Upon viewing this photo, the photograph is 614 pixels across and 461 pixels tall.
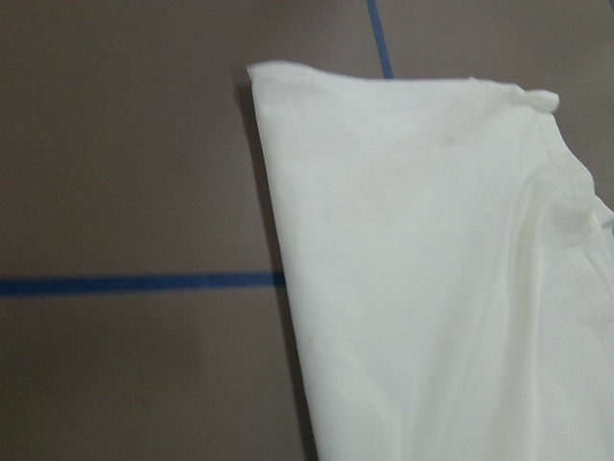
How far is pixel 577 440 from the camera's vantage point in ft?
1.054

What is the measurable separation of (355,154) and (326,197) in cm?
4.5

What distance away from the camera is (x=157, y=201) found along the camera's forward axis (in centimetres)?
26.5

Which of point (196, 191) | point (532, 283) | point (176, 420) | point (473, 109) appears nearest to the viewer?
point (176, 420)

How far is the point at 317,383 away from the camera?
0.259 metres

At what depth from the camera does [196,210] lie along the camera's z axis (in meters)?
0.272

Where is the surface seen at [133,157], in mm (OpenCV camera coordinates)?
(-105, -45, 269)

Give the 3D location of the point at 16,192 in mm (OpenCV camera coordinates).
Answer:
(-156, -22, 238)

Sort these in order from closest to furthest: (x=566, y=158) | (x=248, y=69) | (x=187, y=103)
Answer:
(x=187, y=103), (x=248, y=69), (x=566, y=158)

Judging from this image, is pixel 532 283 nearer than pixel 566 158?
Yes

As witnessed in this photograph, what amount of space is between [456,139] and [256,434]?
0.274m

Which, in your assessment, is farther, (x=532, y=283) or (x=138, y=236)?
(x=532, y=283)

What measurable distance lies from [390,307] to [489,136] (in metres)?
0.195

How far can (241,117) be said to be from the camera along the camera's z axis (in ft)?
1.011

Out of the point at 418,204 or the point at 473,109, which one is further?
the point at 473,109

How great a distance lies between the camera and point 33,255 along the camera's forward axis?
230 millimetres

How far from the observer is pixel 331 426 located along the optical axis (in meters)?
0.254

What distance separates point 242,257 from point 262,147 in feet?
0.262

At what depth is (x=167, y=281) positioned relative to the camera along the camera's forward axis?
0.823 feet

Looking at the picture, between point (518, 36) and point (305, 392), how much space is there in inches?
17.42

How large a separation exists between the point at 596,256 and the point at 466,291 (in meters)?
0.157

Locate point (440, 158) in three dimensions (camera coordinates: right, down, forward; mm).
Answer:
(107, -59, 358)

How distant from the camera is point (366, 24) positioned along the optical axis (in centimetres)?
39.2
